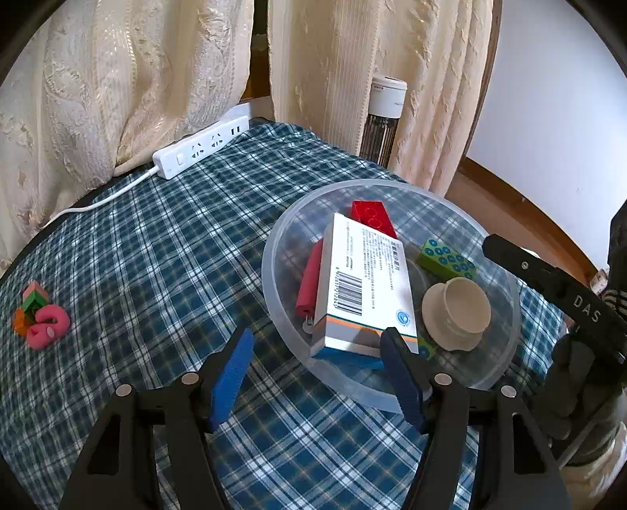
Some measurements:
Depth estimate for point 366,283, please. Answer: It's about 5.7 inches away.
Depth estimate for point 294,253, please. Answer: It's about 8.6 inches away.
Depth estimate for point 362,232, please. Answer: It's about 6.8 inches away.
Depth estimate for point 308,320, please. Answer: It's about 6.4 inches away.
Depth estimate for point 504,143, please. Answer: It's about 62.0 inches away.
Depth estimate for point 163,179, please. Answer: It's about 12.3 inches away.
